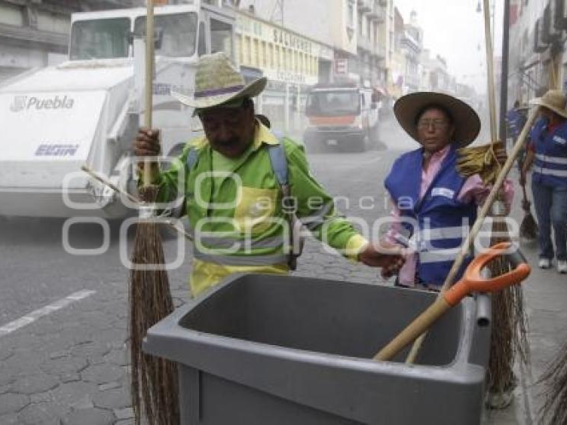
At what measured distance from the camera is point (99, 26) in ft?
28.2

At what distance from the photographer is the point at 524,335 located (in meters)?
3.13

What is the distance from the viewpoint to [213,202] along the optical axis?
2383 millimetres

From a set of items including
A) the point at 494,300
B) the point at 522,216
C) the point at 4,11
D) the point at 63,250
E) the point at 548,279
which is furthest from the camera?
the point at 4,11

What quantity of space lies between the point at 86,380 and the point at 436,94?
8.42 feet

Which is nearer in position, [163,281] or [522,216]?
[163,281]

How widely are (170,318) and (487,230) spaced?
1862mm

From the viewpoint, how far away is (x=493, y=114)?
105 inches

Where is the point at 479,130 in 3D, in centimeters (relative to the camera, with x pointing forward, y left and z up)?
(284, -93, 39)

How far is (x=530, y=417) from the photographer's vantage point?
3.01 meters

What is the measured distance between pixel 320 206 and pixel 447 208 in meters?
0.63

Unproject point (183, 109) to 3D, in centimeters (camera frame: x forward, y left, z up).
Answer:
(811, 137, 141)

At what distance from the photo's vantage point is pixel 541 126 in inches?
221

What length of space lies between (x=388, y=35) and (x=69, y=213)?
112 feet

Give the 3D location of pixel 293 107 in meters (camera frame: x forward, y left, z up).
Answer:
(27.31, -0.47, 4.82)

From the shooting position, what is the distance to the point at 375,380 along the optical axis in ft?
3.82

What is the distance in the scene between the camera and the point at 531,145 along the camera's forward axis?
574 centimetres

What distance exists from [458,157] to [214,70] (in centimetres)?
117

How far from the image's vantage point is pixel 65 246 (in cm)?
691

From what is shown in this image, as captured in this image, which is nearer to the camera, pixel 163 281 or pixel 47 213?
pixel 163 281

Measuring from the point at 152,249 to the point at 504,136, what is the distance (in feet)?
40.0

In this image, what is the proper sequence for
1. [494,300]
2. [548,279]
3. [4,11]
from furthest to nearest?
1. [4,11]
2. [548,279]
3. [494,300]

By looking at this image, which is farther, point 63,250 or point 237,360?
point 63,250
